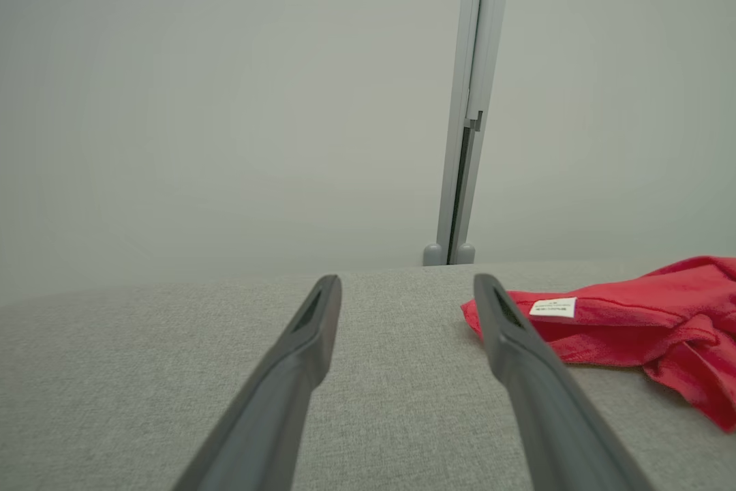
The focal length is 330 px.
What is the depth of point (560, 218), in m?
0.743
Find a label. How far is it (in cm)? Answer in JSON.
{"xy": [553, 307], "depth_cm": 23.4}
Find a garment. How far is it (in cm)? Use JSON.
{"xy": [626, 320], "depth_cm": 21.4}
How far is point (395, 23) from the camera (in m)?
0.517
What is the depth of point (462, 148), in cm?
64.9
